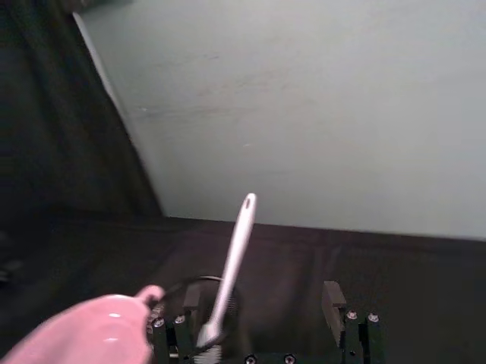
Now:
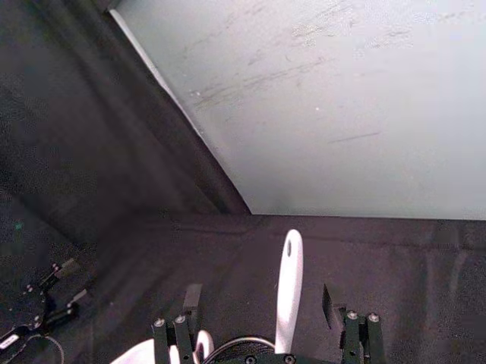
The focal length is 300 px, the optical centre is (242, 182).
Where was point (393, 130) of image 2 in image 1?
[301, 171]
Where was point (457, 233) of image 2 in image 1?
[334, 236]
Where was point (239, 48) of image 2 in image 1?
[192, 81]
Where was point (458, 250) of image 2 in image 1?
[333, 246]
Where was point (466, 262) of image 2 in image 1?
[337, 253]
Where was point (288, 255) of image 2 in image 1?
[246, 208]
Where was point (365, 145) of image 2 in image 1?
[279, 179]
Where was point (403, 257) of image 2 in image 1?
[300, 250]
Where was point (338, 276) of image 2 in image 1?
[254, 262]
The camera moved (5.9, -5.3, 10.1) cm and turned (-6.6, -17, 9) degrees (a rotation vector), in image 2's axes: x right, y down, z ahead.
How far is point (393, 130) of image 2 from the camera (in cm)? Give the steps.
Same point in image 1: (301, 171)
Lens distortion: small
Corrected for the turn = (301, 171) rotated by (6.6, 17, -9) degrees = (398, 115)
Parallax in y = 115 − 130 = -15 px
Pixels from centre = 115 − 182 = -67 px
Depth = (focal length × move down − pixels from centre × move ahead) / parallax = (300 × (-5.3) − (-67) × 10.1) / (-15) = (-1590 − (-676.7)) / (-15) = -913.3 / (-15) = 60.9 cm
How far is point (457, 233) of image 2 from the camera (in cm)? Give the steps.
Same point in image 1: (334, 236)
Lens distortion: small
Corrected for the turn = (334, 236) rotated by (6.6, 17, -9) degrees = (449, 182)
Parallax in y = 182 − 233 = -51 px
Pixels from centre = 182 − 182 = 0 px
Depth = (focal length × move down − pixels from centre × move ahead) / parallax = (300 × (-5.3) − 0 × 10.1) / (-51) = (-1590 − 0) / (-51) = -1590 / (-51) = 31.2 cm
